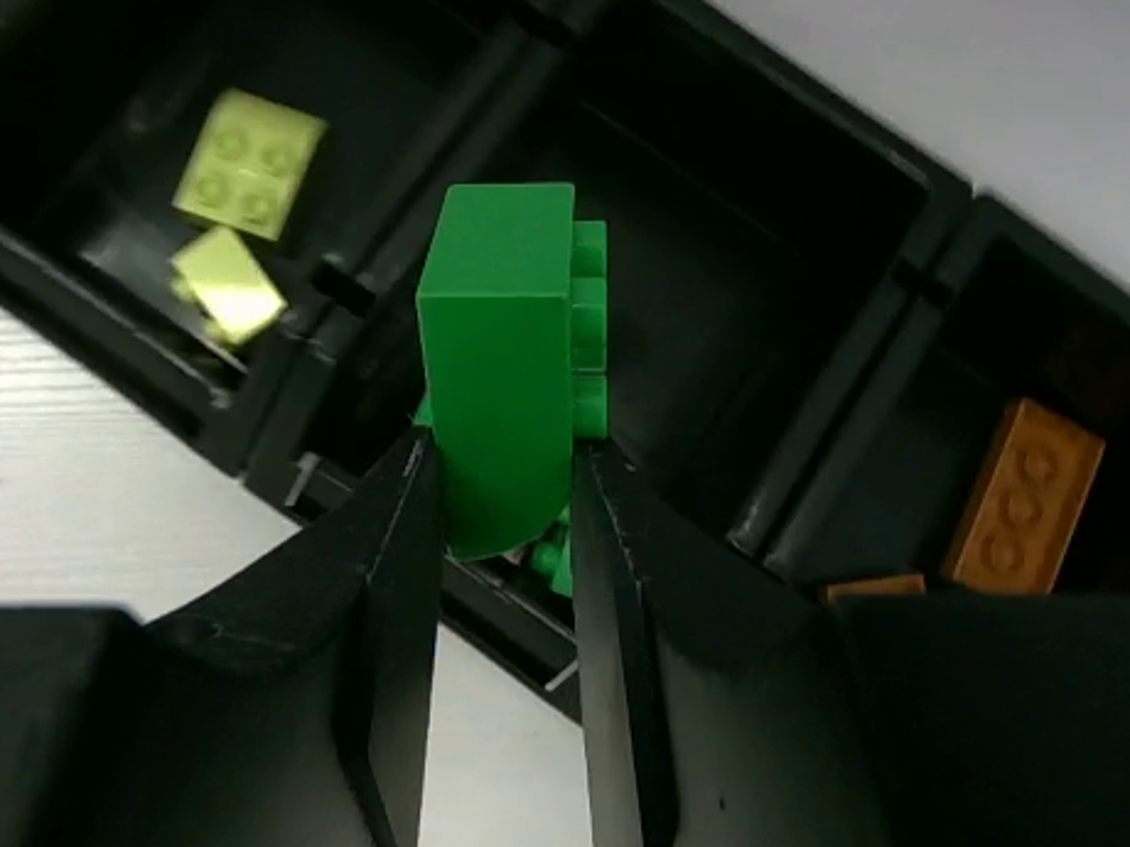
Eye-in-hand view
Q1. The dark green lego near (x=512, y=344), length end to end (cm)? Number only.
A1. 5.2

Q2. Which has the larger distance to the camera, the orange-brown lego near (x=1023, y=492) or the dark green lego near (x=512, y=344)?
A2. orange-brown lego

